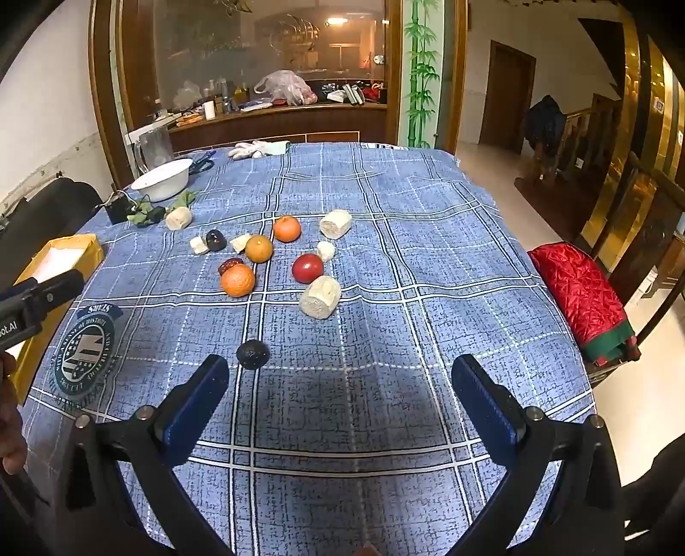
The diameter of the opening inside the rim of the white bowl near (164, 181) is 0.13 m.
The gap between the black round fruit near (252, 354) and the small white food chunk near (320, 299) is 0.05 m.
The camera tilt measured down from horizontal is 44°.
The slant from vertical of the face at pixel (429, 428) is 90°.
